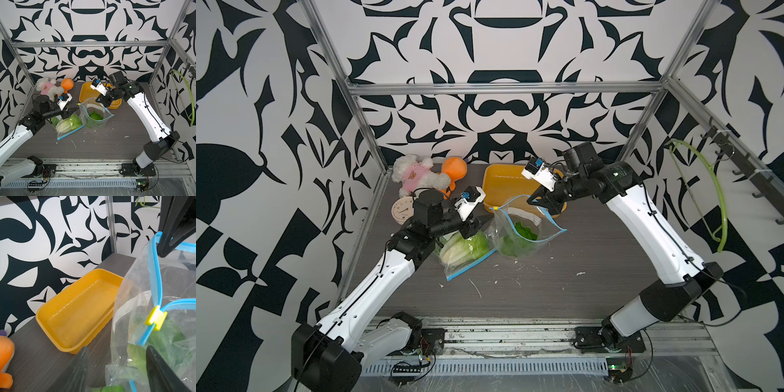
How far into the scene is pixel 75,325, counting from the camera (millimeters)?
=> 456 millimeters
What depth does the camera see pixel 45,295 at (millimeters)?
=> 570 millimeters
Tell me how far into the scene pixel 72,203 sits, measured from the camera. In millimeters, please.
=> 534 millimeters
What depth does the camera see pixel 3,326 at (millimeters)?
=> 488 millimeters
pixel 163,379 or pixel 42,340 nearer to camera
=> Pixel 163,379
